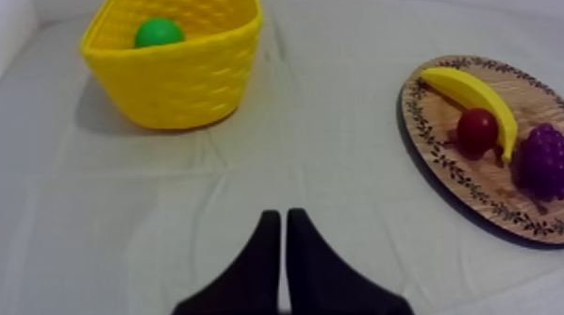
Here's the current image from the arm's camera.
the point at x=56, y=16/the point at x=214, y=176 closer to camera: the point at x=214, y=176
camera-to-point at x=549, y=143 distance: 31.3 centimeters
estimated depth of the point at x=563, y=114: 40.8 centimeters
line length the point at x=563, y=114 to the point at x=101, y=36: 62.1 centimeters
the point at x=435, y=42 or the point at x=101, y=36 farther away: the point at x=435, y=42
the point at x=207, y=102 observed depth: 36.9 centimeters
